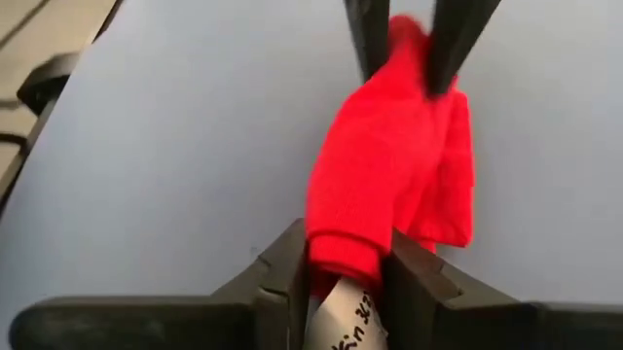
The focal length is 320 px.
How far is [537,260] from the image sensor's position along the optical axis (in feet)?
0.365

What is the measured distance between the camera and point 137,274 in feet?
0.386

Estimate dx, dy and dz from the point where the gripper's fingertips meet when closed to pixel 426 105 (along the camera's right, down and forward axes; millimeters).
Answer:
(31, -44, 3)

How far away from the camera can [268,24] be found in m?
0.220

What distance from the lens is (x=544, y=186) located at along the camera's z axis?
130 millimetres

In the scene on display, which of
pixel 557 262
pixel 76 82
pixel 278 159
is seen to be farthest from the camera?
pixel 76 82

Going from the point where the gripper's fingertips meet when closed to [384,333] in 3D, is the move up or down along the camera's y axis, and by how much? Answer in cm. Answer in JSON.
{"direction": "down", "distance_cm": 2.2}

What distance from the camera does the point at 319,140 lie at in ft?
0.501

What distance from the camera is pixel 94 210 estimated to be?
136 millimetres

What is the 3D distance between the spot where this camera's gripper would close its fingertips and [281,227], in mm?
29

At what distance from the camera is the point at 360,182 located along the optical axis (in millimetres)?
87

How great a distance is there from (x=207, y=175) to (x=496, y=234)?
0.403 feet

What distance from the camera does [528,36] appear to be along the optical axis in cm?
19.4

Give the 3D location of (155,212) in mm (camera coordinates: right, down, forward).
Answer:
(-67, 16, 134)

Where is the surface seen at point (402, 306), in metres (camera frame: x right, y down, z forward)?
(0.021, 0.031, 0.074)

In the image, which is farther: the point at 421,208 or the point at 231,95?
the point at 231,95

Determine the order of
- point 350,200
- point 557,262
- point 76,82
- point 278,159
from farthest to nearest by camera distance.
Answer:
point 76,82
point 278,159
point 557,262
point 350,200

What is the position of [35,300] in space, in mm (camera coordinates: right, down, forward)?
(-101, 46, 114)

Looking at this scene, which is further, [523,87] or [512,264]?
[523,87]

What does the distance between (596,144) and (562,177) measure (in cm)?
2.9

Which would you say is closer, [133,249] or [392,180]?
[392,180]

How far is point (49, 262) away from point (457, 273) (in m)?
0.147

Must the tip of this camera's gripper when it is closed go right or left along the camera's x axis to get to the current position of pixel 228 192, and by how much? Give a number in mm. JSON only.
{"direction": "left", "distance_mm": 47}

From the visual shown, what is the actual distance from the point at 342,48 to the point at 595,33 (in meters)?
0.155

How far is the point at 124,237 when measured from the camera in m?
0.127

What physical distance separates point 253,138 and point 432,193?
88 mm
